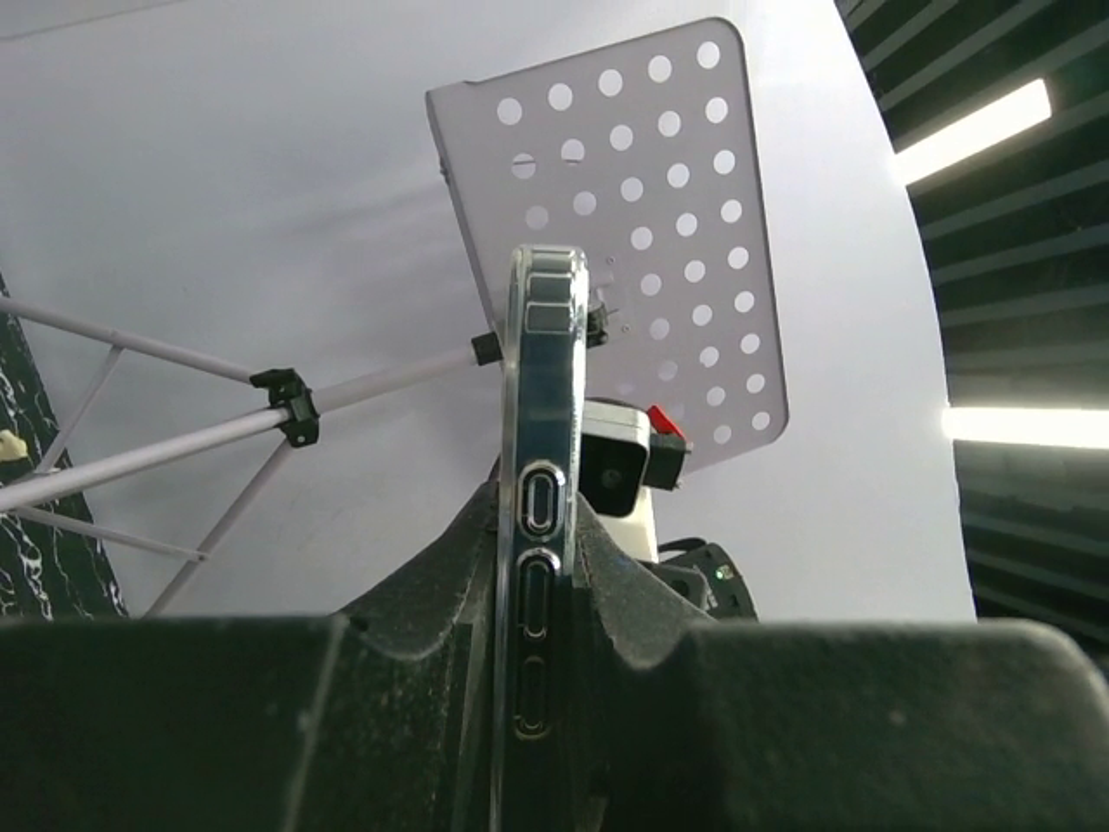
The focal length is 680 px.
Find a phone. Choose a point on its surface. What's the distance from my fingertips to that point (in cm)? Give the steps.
Where the fingertips would meet: pixel (533, 504), depth ≈ 14.9 cm
Phone: pixel (548, 293), depth ≈ 9.8 cm
Forward = object depth - fingertip depth = 9.8 - 14.9 = -5.1 cm
Right of the fingertips ≈ 0.3 cm
Down from the fingertips ≈ -3.7 cm
Distance = √(forward² + right² + down²) = √((-5.1)² + 0.3² + (-3.7)²) = 6.3 cm
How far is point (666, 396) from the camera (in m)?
0.66
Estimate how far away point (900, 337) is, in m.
0.79
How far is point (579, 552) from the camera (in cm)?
10.4
